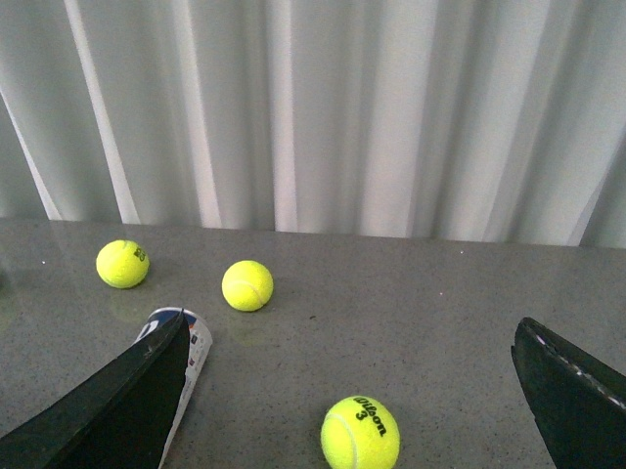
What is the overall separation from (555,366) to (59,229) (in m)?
0.81

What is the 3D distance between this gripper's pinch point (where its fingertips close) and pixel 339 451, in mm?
261

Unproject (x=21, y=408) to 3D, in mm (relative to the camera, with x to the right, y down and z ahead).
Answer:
(-300, 174, 395)

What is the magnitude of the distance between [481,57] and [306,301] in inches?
17.46

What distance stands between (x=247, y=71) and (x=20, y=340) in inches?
19.07

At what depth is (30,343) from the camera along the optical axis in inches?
18.52

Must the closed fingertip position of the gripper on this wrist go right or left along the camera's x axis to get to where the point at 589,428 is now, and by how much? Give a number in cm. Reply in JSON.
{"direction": "right", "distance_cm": 4.6}

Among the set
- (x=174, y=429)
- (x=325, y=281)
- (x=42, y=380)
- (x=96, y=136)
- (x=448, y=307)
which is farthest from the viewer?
(x=96, y=136)

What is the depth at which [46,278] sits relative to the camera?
58.0 cm

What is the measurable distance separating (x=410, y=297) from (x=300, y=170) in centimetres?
27.1

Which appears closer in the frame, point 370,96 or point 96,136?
point 370,96

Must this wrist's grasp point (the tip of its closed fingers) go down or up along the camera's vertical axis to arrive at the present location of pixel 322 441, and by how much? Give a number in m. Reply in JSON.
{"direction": "down", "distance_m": 0.156}

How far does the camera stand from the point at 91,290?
0.56 m

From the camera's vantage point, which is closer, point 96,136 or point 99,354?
point 99,354

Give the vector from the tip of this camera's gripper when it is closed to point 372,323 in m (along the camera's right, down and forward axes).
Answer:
(0.069, 0.089, 0.411)

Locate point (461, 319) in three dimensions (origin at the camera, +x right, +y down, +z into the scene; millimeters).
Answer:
(199, 109, 524)

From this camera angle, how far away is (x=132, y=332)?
0.49m

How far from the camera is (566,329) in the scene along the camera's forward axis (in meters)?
0.51

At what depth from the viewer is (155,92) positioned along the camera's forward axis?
24.98 inches

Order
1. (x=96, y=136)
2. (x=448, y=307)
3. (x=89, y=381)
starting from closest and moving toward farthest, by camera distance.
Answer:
(x=89, y=381) < (x=448, y=307) < (x=96, y=136)

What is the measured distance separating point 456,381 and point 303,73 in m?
0.46

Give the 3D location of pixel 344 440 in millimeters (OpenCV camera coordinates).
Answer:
(25, 163, 314)

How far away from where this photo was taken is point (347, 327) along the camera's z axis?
19.88 inches

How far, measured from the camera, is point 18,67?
58.2 centimetres

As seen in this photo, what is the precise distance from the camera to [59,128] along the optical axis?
65.4cm

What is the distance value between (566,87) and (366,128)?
1.009 feet

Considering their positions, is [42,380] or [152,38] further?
[152,38]
